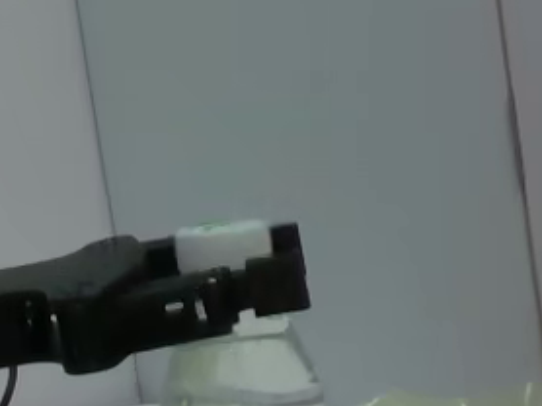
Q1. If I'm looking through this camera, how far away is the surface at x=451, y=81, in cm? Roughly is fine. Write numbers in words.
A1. Sixty-five centimetres

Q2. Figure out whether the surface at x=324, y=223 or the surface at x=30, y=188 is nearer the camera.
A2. The surface at x=324, y=223

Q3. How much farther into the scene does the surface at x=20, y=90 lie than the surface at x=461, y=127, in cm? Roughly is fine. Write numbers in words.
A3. Twenty-three centimetres

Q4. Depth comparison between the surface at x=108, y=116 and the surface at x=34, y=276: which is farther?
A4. The surface at x=108, y=116

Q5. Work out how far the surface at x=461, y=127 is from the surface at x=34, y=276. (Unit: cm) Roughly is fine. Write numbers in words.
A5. Thirty-two centimetres

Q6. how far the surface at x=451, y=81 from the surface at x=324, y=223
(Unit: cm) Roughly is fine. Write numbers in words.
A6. Fourteen centimetres

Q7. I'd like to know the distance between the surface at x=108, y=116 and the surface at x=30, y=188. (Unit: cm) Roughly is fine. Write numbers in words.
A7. Eight centimetres

